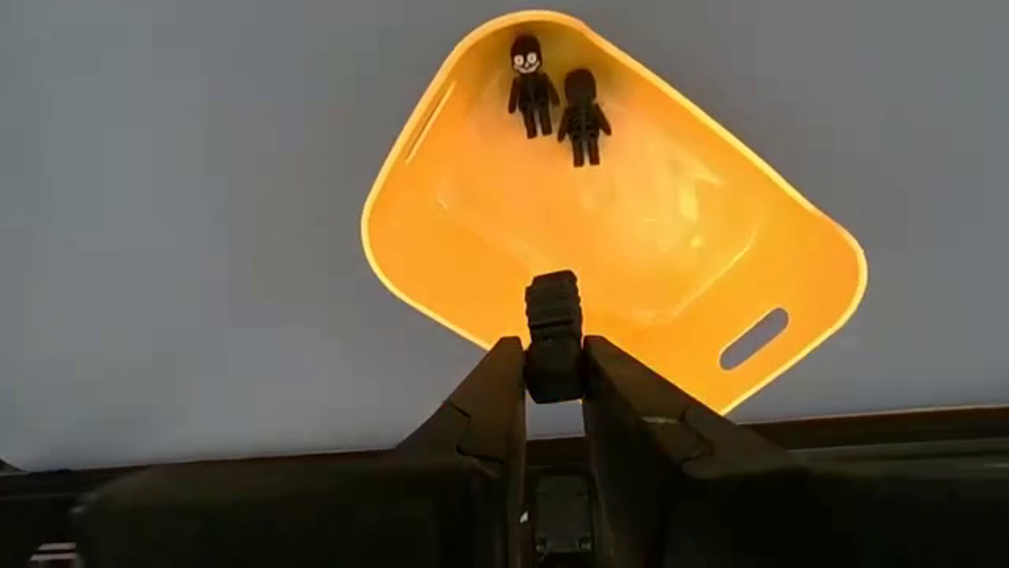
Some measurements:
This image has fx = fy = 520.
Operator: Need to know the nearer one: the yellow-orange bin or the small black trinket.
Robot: the small black trinket
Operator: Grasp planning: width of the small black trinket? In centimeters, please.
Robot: 1.1 centimeters
